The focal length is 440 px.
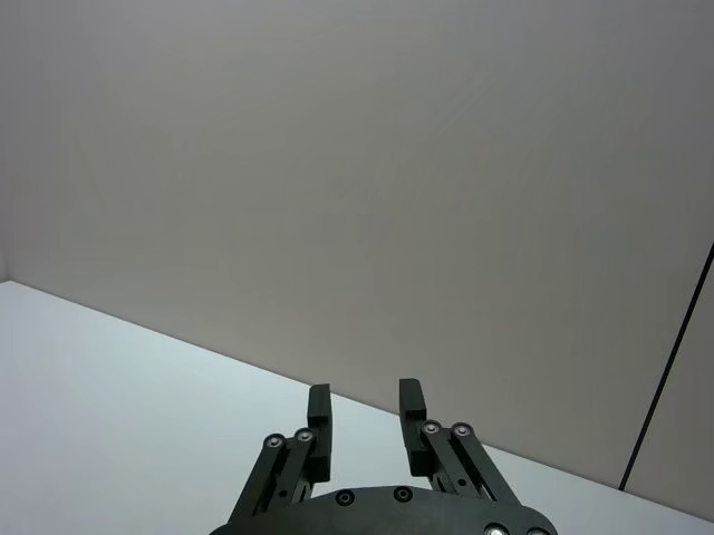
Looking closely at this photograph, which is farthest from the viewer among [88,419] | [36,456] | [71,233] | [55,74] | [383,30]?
[71,233]

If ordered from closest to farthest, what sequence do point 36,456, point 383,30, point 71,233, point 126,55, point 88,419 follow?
point 383,30 → point 36,456 → point 88,419 → point 126,55 → point 71,233

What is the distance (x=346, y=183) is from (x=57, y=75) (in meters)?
0.450

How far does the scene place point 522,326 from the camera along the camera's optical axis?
43.7 cm

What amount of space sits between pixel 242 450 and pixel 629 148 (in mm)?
460

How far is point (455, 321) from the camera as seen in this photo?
1.522 ft

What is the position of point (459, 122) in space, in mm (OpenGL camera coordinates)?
(96, 134, -402)

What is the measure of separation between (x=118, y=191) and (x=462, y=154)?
0.472 m

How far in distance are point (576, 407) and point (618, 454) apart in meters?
0.062

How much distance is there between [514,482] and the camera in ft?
1.460

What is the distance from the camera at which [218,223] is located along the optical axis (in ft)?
1.807

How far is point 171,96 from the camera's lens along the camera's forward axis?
0.523 metres

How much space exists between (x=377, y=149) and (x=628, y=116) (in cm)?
21.7

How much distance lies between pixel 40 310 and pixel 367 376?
53.4 centimetres

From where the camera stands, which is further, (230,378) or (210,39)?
(230,378)

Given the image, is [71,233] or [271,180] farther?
[71,233]

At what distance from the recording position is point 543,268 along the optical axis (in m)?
0.412

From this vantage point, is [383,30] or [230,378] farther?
[230,378]

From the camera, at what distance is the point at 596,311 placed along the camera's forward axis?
40.5 centimetres

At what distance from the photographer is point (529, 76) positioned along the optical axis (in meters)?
0.369

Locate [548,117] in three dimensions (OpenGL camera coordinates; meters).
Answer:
(0.165, 0.129, -0.373)

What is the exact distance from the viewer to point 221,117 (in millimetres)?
503

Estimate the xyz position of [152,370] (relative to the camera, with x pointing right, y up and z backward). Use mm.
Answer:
(-263, -134, -568)
